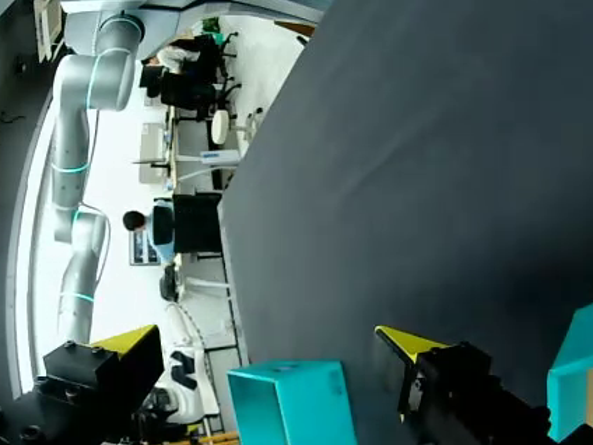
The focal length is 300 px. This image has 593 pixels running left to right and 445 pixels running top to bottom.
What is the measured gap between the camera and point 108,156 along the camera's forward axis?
130.03 inches

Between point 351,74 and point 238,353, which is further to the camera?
point 238,353

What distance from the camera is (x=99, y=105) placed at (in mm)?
487

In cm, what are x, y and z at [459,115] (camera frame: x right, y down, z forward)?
(20.6, -13.1, 31.1)

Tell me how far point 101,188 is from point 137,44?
3.237 meters

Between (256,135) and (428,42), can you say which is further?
(256,135)

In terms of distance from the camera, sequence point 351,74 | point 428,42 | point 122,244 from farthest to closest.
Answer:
point 122,244
point 351,74
point 428,42

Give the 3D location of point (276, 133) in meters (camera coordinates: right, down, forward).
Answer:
(-0.051, -0.233, 0.750)

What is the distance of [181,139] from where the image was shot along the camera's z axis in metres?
3.819

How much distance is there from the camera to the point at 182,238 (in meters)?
2.032

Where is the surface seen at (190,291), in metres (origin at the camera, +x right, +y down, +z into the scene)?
(-1.193, 0.797, 3.158)

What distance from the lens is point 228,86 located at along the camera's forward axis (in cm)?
365.0

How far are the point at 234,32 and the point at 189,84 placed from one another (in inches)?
50.88

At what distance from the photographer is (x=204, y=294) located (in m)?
3.223

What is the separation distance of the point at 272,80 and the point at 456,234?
103.48 inches

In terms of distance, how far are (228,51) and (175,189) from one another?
239.4 cm

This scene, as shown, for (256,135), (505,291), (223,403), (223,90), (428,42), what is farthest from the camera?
(223,90)

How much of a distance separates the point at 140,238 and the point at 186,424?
9.600ft

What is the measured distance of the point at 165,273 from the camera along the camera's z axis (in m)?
2.887

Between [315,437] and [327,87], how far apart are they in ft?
2.184

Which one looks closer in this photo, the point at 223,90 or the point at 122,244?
the point at 122,244

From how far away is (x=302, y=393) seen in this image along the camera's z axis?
46.2 centimetres

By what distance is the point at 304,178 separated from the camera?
639mm
